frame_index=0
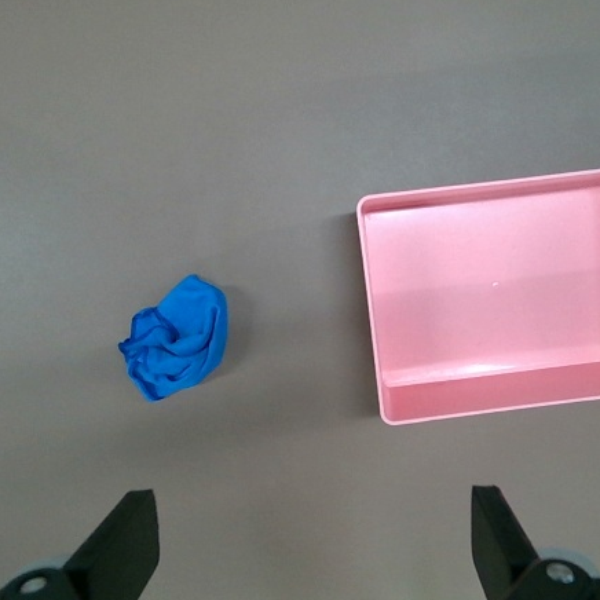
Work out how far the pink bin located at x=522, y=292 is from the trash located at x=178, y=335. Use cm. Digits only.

41.2

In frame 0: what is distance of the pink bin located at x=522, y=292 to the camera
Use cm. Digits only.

64.4

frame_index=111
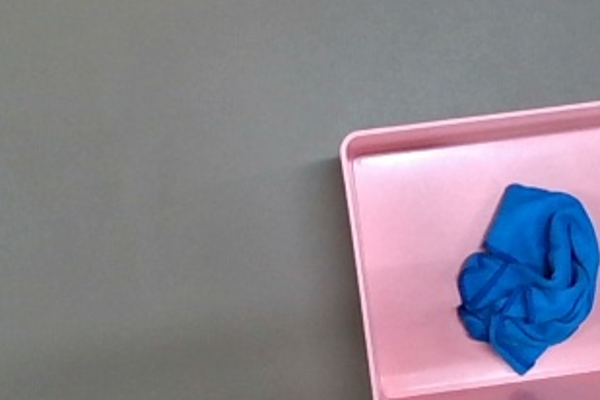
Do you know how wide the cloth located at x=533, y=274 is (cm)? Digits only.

10.2

